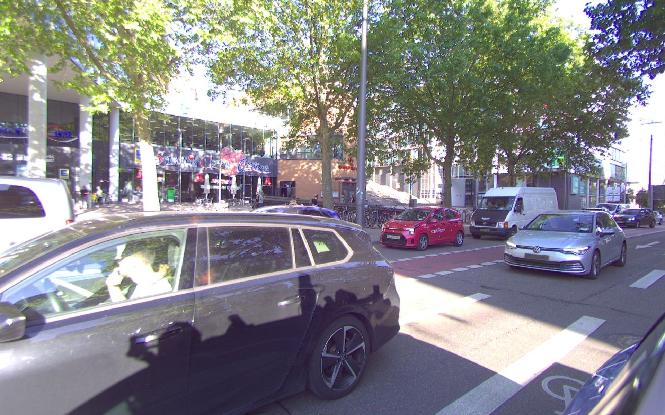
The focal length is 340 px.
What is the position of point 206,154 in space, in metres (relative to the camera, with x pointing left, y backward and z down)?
(14.36, -40.74, -5.59)

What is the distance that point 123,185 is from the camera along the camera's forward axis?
1409 inches

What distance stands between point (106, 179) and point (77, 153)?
5.60 m

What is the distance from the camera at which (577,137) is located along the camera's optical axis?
1087 inches

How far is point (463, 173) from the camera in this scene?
70.6m

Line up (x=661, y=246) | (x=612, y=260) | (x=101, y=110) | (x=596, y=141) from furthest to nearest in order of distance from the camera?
(x=596, y=141) → (x=661, y=246) → (x=101, y=110) → (x=612, y=260)

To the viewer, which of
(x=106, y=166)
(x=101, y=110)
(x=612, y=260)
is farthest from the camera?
(x=106, y=166)

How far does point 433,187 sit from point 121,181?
56.5 metres

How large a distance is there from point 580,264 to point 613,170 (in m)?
76.9

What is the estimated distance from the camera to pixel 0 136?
1100 inches

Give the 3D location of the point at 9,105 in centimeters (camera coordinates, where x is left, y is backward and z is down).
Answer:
(3186, -3445, -948)

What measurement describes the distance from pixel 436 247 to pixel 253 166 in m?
35.5

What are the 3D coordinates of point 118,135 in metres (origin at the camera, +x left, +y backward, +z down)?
(21.86, -35.87, -6.87)

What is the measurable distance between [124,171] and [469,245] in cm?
3512

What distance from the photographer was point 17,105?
34.9m

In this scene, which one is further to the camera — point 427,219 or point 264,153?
point 264,153

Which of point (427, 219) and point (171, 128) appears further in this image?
point (171, 128)

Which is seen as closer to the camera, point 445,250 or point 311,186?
point 445,250

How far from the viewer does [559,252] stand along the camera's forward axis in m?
7.26

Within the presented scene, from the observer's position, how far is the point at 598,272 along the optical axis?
734cm

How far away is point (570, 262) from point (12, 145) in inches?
1454

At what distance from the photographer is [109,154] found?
34.0 meters

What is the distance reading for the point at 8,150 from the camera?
27467mm
